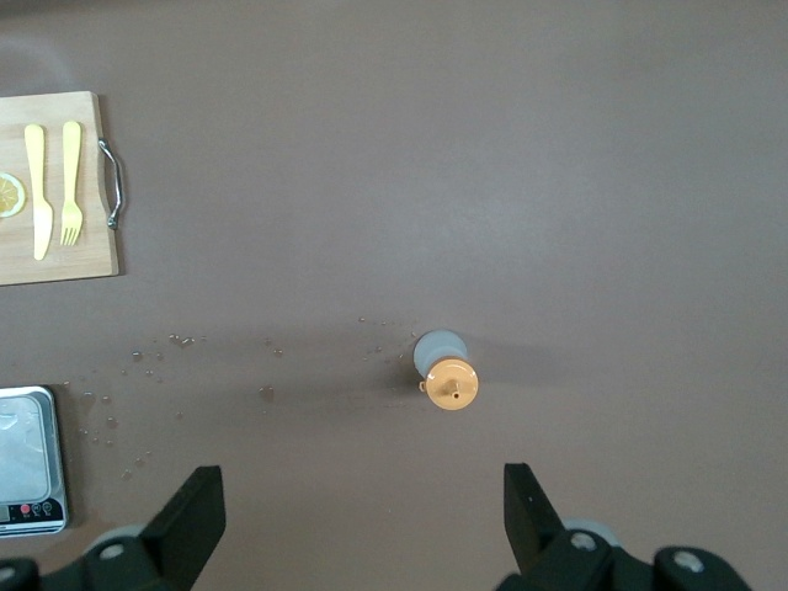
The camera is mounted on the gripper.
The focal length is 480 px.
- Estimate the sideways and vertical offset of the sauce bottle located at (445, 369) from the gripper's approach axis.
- Right: 6.2 cm; down: 4.9 cm.
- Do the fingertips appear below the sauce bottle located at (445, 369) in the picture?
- Yes.
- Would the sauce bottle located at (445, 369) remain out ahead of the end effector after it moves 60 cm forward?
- No.
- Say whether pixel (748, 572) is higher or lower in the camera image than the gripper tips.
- Lower.
